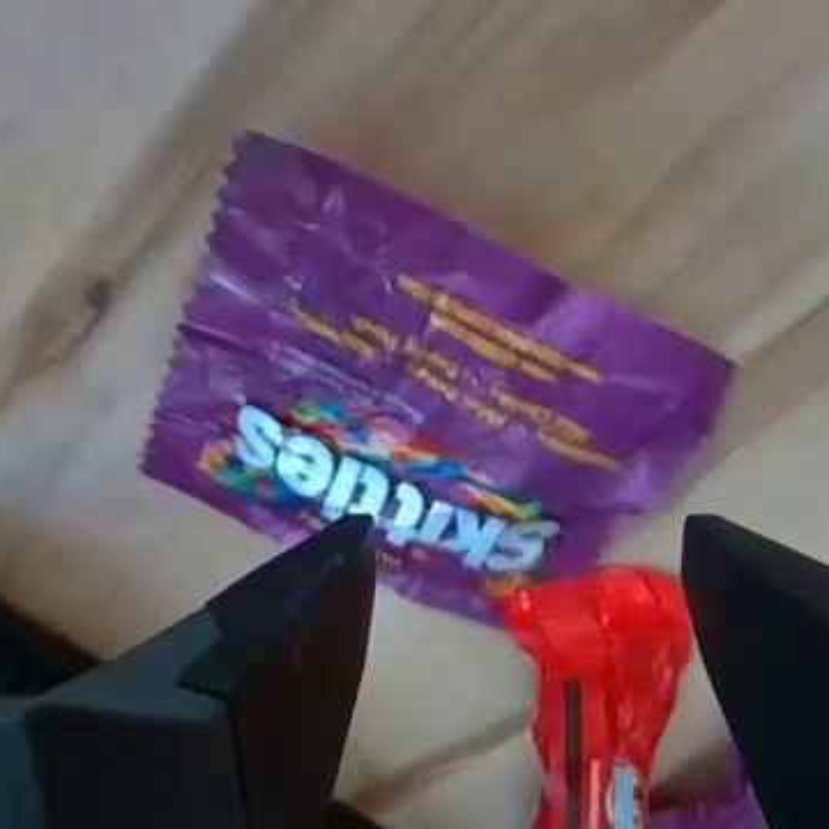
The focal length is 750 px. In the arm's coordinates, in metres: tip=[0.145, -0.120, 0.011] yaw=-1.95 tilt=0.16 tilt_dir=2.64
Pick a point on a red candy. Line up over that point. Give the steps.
Red candy: at (602, 689)
Going straight down, the gripper lands at: (534, 469)
Offset right in the image ≈ 0.014 m
Offset up in the image ≈ -0.042 m
Image right, in the arm's axes = (cos(yaw), sin(yaw)) = (cos(-1.95), sin(-1.95)) = (-0.370, -0.929)
Image up, in the arm's axes = (-sin(yaw), cos(yaw)) = (0.929, -0.370)
Move = offset right * image right + offset up * image up = 0.014 * (-0.370, -0.929) + (-0.042) * (0.929, -0.370) = (-0.044, 0.003) m
Target = tip + move = (0.145, -0.120) + (-0.044, 0.003) = (0.101, -0.117) m
Distance to move = sqrt((-0.044)^2 + 0.003^2) = 0.044 m
Lined up before the move (within 0.02 m)? 0.044 >= 0.02, so no
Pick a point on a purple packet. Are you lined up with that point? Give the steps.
Purple packet: at (420, 378)
Going straight down, the gripper lands at: (534, 469)
Offset right in the image ≈ -0.019 m
Offset up in the image ≈ 0.017 m
Image right, in the arm's axes = (cos(yaw), sin(yaw)) = (cos(-1.95), sin(-1.95)) = (-0.370, -0.929)
Image up, in the arm's axes = (-sin(yaw), cos(yaw)) = (0.929, -0.370)
Move = offset right * image right + offset up * image up = -0.019 * (-0.370, -0.929) + 0.017 * (0.929, -0.370) = (0.023, 0.011) m
Target = tip + move = (0.145, -0.120) + (0.023, 0.011) = (0.168, -0.109) m
Distance to move = sqrt(0.023^2 + 0.011^2) = 0.025 m
Lined up (within 0.02 m)? 0.025 >= 0.02, so no
